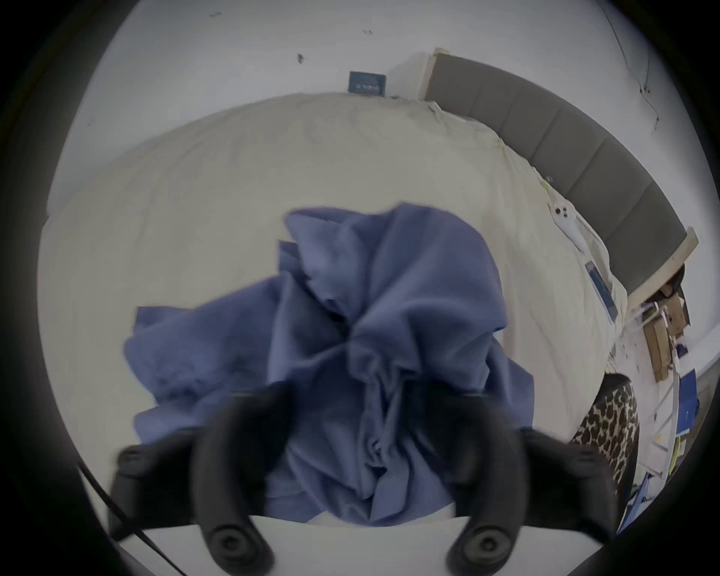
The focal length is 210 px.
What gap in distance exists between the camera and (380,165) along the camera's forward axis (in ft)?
0.979

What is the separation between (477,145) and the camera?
43.9 centimetres

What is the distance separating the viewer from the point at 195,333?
131mm

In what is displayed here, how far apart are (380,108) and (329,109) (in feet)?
0.579

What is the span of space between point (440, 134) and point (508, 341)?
0.520 meters

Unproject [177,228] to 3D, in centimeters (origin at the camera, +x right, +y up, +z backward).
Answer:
(-22.3, 7.4, -19.0)

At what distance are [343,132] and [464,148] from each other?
292 millimetres

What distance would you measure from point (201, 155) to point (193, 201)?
170 millimetres

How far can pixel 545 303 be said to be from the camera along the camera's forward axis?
22.0cm

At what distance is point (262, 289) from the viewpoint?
0.156 m

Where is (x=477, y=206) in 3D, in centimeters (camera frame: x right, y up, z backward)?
(18.5, 13.0, -28.7)

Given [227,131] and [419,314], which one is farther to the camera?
[227,131]

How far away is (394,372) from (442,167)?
1.224ft

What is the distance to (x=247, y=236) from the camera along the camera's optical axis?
19.9 centimetres

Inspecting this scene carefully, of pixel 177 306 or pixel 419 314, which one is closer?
pixel 419 314

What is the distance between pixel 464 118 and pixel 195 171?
2.762 ft

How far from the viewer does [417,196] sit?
0.272 m

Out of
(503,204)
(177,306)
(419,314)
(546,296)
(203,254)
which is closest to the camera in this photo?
(419,314)

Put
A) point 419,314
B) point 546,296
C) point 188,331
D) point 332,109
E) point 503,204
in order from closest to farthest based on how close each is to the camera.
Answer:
point 419,314 → point 188,331 → point 546,296 → point 503,204 → point 332,109

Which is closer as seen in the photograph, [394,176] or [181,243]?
[181,243]

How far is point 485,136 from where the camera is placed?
0.483 metres

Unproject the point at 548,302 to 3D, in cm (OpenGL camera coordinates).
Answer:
(26.3, -2.0, -22.1)

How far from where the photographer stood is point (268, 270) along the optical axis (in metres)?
0.184
